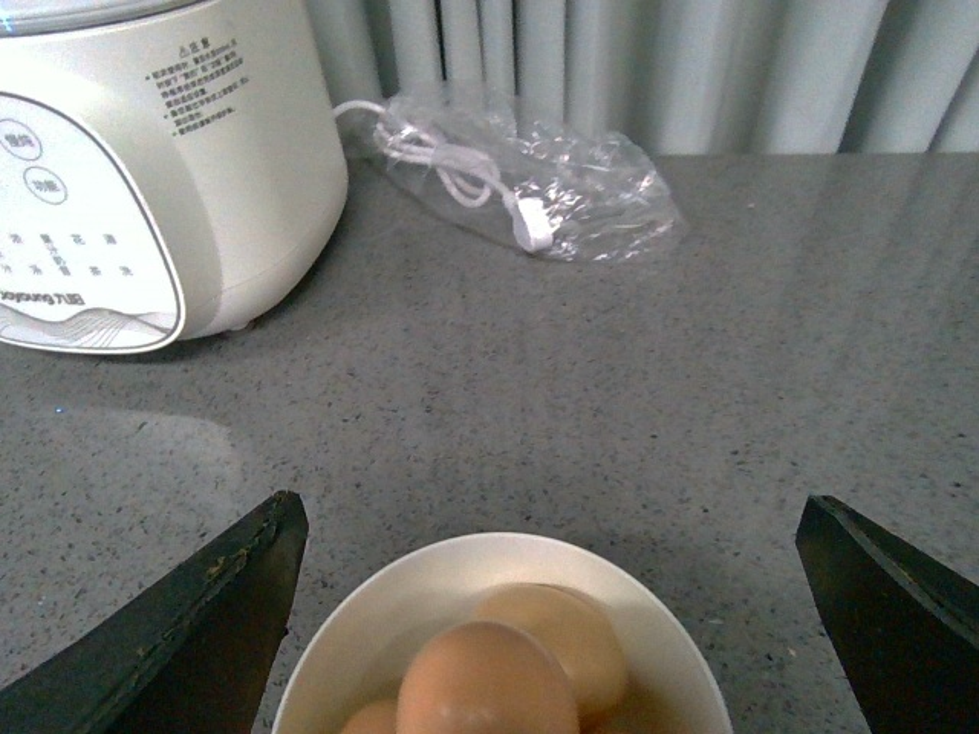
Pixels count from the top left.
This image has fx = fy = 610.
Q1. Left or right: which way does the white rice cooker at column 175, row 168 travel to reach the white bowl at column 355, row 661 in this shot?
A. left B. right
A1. B

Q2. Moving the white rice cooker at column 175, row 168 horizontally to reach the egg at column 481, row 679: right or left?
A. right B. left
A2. A

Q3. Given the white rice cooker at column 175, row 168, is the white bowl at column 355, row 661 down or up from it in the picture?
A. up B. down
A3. B

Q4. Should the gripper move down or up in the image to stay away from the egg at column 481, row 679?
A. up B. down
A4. A

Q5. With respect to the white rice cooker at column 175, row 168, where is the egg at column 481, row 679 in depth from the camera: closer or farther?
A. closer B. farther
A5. A

